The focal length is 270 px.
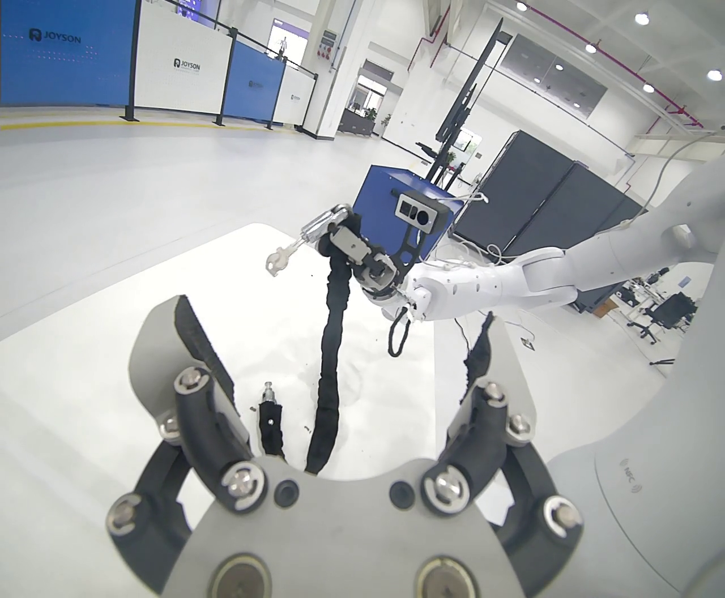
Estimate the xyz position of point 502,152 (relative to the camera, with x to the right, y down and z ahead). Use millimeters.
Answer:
(1994, -1934, 3371)

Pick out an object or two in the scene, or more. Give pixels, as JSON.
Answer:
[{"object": "cable", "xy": [332, 340]}, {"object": "key", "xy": [278, 261]}]

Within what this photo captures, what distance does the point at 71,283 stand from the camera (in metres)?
1.072

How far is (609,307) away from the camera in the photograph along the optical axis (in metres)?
4.367

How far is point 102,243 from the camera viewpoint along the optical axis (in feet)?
4.267

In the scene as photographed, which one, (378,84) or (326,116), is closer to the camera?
(326,116)

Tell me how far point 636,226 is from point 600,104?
23.705ft

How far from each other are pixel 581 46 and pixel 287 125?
577.2 cm

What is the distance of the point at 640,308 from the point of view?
459.0cm

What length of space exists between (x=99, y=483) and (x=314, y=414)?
25.2cm

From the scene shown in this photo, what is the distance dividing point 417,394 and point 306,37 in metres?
6.845

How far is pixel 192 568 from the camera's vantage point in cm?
4.6

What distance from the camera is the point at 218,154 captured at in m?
2.891

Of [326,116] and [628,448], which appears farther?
[326,116]

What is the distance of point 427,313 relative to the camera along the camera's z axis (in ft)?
1.439

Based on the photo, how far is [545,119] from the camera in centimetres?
501.9

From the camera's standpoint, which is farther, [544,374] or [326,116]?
[326,116]

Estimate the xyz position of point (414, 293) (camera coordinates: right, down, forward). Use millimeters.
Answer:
(106, -15, 420)
